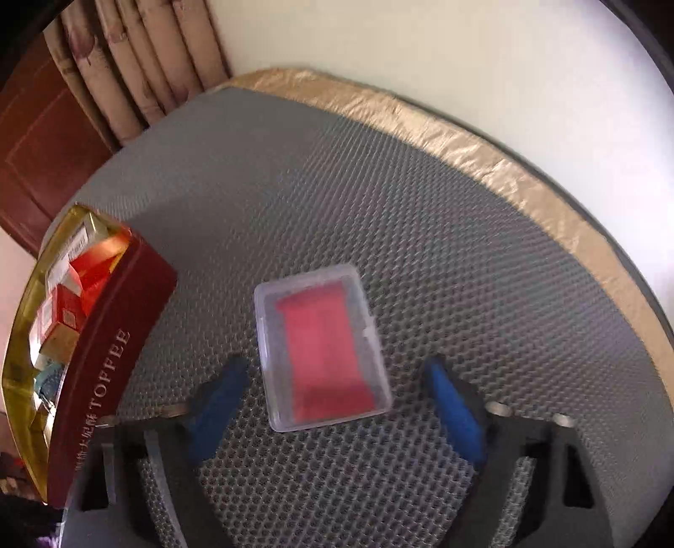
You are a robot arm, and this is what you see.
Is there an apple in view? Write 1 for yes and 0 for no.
0
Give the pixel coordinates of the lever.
no lever in view
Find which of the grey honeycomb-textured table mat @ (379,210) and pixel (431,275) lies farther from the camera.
the grey honeycomb-textured table mat @ (379,210)
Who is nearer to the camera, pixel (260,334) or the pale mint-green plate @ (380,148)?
not visible
